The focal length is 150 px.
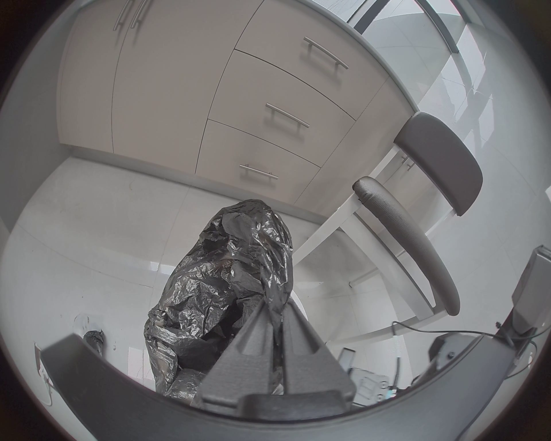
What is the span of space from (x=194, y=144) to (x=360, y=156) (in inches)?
25.13

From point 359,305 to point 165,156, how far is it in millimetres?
1087

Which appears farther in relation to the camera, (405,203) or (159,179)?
(405,203)

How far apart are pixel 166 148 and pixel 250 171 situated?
0.33 meters

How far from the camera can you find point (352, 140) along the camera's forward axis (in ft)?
1.59

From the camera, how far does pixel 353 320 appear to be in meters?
0.56

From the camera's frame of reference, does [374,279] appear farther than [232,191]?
Yes

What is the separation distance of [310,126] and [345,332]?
81.2cm

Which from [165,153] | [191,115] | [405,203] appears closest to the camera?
[191,115]

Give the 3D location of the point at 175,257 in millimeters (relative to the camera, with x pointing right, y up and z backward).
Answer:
(-314, -119, -402)

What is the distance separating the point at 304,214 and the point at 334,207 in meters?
0.17

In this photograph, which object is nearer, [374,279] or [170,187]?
[170,187]

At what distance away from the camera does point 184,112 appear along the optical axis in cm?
34.8

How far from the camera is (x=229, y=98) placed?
0.35 m

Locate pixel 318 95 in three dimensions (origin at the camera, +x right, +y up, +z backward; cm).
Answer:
(12.9, 38.2, -36.1)

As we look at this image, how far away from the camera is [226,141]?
450 millimetres

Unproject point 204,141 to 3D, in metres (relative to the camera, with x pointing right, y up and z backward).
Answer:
(-0.240, 0.263, -0.434)

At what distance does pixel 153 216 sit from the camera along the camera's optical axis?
1.441 ft

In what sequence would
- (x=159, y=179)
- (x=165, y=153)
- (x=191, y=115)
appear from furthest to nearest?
(x=159, y=179) > (x=165, y=153) > (x=191, y=115)

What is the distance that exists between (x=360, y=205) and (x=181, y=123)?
0.55 metres

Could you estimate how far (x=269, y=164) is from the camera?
1.766ft

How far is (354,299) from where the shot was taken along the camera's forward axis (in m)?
0.64

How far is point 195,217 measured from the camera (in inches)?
20.84
